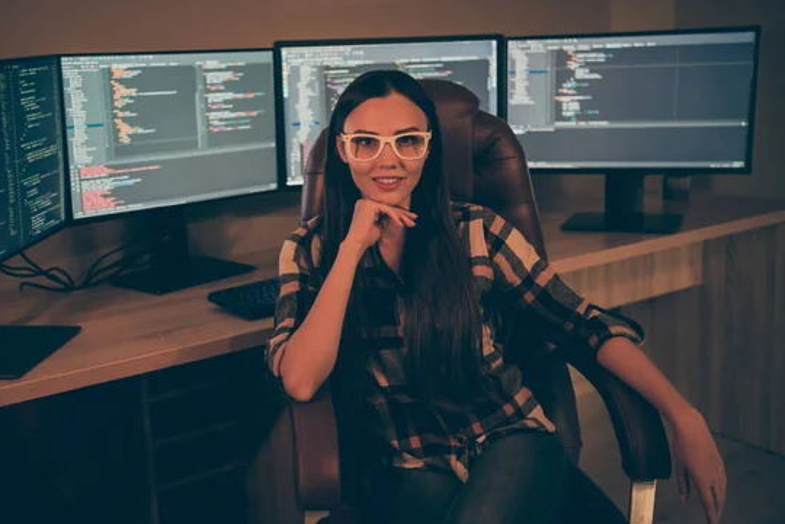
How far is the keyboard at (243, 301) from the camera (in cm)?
190.5
